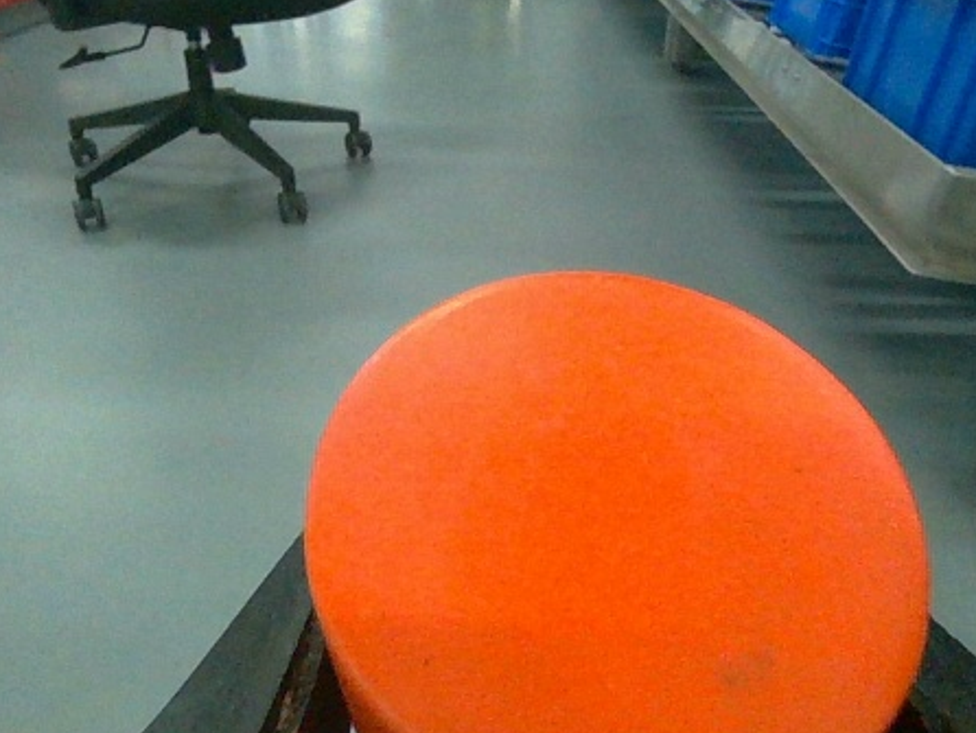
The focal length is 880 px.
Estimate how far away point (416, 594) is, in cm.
6.1
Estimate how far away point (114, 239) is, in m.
1.542
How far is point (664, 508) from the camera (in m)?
0.062
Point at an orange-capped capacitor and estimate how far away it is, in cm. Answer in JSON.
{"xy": [618, 554], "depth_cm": 6.1}
